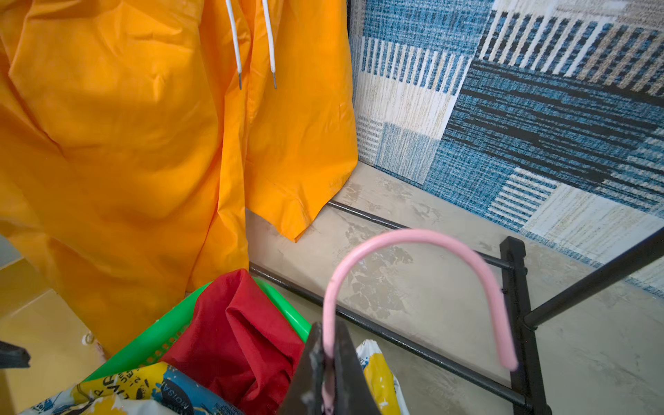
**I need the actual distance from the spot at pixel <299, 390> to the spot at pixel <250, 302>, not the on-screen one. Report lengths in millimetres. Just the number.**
214

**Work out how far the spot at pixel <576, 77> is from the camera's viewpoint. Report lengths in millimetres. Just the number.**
334

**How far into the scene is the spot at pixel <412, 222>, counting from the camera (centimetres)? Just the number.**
47.0

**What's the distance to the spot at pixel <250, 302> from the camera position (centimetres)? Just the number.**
25.6

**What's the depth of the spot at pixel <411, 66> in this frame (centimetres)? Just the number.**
45.1

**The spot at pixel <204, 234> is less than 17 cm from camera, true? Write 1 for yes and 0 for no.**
0

